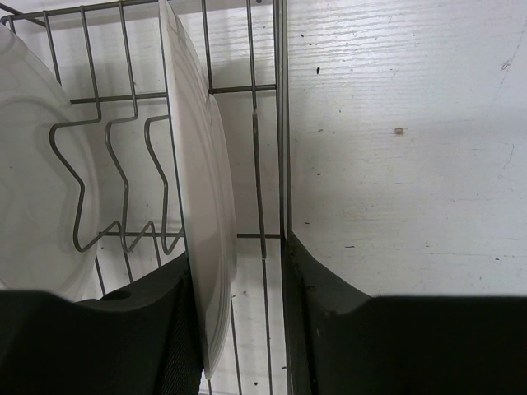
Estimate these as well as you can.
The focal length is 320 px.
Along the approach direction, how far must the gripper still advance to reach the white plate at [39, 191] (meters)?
0.037 m
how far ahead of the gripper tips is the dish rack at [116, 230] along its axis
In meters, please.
0.088 m
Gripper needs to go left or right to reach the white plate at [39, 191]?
left
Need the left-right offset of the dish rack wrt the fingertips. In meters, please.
left by 0.133 m
